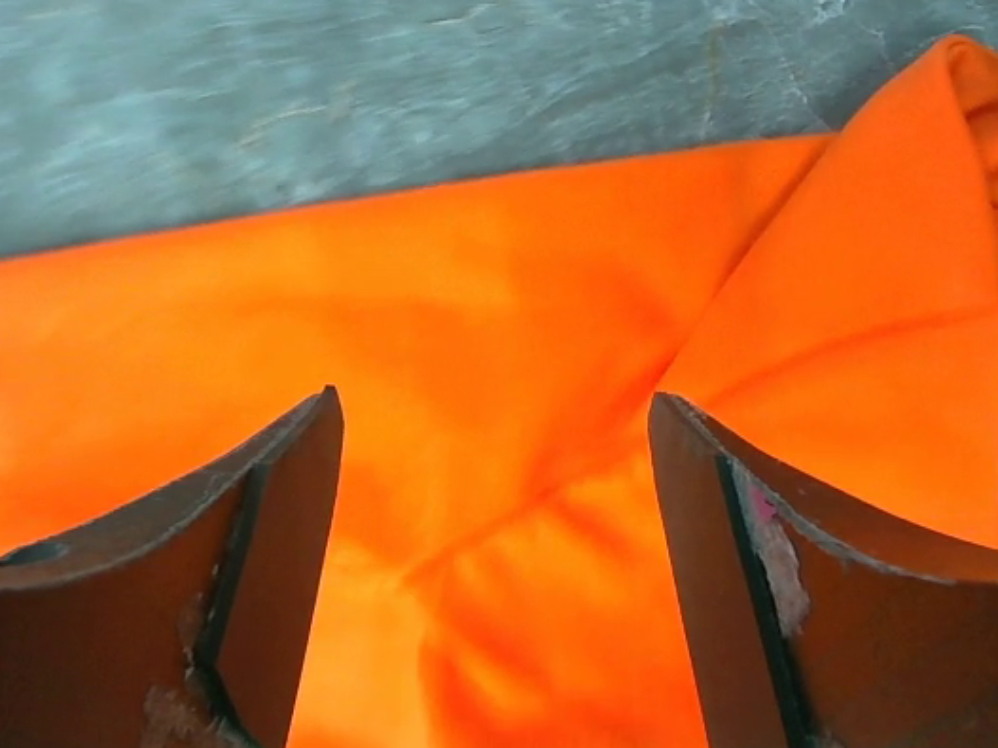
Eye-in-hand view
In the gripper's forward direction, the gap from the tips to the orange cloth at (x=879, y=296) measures 0.036 m.
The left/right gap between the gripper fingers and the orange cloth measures 0.093 m to the right.
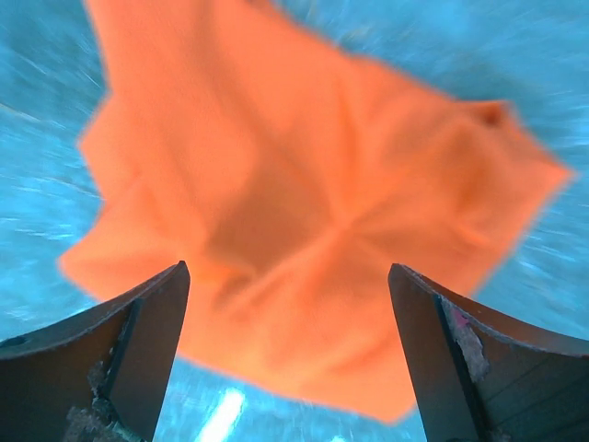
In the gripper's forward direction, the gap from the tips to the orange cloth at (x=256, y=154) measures 0.077 m.
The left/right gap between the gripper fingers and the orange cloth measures 0.018 m to the left.
